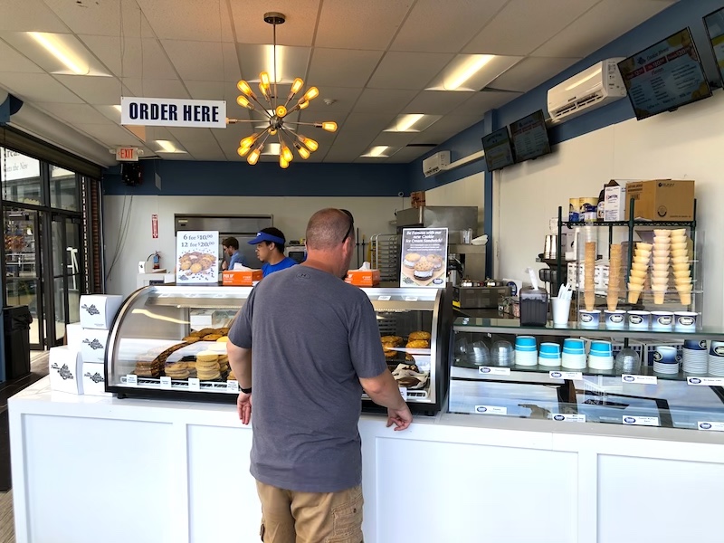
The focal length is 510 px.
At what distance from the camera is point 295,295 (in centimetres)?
163

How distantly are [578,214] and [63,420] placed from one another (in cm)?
367

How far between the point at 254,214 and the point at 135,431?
844 centimetres

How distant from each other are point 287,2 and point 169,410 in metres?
2.89

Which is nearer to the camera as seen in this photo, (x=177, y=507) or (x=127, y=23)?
(x=177, y=507)

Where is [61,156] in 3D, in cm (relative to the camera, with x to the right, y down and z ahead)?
(-478, -184, 814)

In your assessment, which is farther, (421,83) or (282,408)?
(421,83)

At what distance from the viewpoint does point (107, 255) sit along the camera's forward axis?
10.3 metres

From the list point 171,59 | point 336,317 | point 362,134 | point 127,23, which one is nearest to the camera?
point 336,317

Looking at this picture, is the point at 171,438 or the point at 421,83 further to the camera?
the point at 421,83

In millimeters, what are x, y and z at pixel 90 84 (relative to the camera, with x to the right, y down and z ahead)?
(-2930, -2013, 5508)

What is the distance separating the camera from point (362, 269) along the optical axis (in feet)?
8.57

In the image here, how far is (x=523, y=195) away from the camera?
602 centimetres

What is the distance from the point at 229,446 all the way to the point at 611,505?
5.18 feet

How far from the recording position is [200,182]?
10477 millimetres

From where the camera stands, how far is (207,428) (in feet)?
7.43

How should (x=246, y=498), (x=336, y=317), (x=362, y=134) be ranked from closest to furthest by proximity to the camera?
(x=336, y=317) < (x=246, y=498) < (x=362, y=134)

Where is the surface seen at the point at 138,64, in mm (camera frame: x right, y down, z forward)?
(-2127, -1972, 4875)

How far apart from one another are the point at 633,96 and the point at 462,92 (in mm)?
2308

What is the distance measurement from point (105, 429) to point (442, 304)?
1.66 m

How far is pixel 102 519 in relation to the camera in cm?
237

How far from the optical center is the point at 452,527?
2.09 meters

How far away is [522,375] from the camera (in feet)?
7.32
